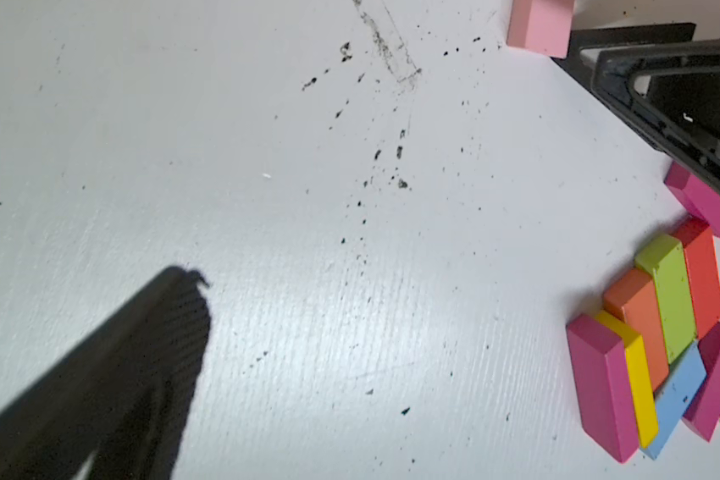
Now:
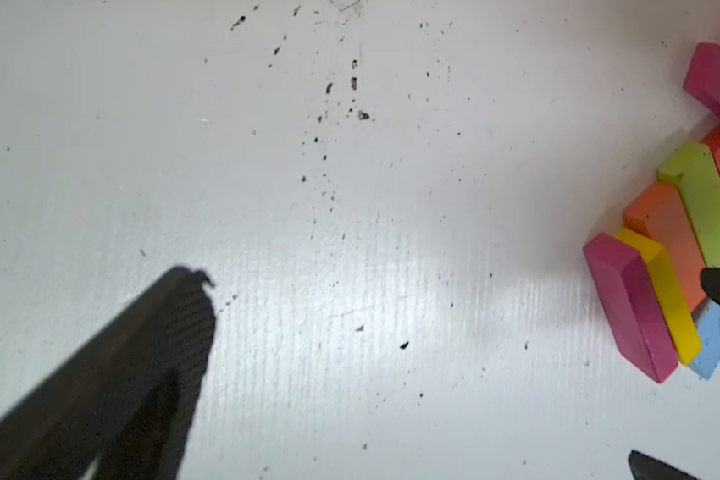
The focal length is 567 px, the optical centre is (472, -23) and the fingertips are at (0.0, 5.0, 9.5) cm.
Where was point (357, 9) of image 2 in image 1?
[412, 82]
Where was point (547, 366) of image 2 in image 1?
[522, 439]
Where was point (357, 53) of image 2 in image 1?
[406, 124]
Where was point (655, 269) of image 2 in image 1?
[628, 351]
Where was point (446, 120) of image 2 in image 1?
[471, 195]
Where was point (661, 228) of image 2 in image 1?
[634, 314]
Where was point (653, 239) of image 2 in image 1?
[626, 323]
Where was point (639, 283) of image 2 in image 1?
[613, 363]
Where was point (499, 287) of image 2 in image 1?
[492, 360]
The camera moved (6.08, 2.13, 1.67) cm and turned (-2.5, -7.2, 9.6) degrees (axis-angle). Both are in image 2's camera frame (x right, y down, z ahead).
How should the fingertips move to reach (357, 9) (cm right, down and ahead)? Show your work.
In image 1: (412, 82)
Lens distortion: small
Corrected for the turn = (412, 82) rotated by (2.5, 7.2, -9.6) degrees = (499, 59)
Disparity in x = 499 − 357 = 142 px
Pixels from centre = 499 − 472 = 27 px
Depth = (focal length × move right − pixels from centre × move ahead) ÷ disparity = (567 × 6.08 − 27 × 1.67) ÷ 142 = (3447.36 − 45.09) ÷ 142 = 3402.27 ÷ 142 = 24.0 cm
Right of the camera = (x − centre x) × depth ÷ focal length = (357 − 472) × 24.0 ÷ 567 = -4.9 cm
Down from the camera = (y − centre y) × depth ÷ focal length = (9 − (-23)) × 24.0 ÷ 567 = 1.4 cm
Offset = (right, down, depth) − fingertips = (-4.9, 1.4, 24.0) − (0.0, 5.0, 9.5) = (-4.9, -3.6, 14.5) cm
Between the fingers? no
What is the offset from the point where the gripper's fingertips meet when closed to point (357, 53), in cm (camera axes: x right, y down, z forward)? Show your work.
In image 1: (406, 124)
Lens distortion: small
Corrected for the turn = (406, 124) rotated by (2.5, 7.2, -9.6) degrees = (501, 100)
Disparity in x = 501 − 357 = 144 px
Pixels from centre = 501 − 472 = 29 px
Depth = (focal length × move right − pixels from centre × move ahead) ÷ disparity = (567 × 6.08 − 29 × 1.67) ÷ 144 = (3447.36 − 48.43) ÷ 144 = 3398.93 ÷ 144 = 23.6 cm
Right of the camera ≈ -4.8 cm
Down from the camera ≈ 3.0 cm
Offset = (right, down, depth) − fingertips = (-4.8, 3.0, 23.6) − (0.0, 5.0, 9.5) = (-4.8, -2.0, 14.1) cm
Between the fingers? no
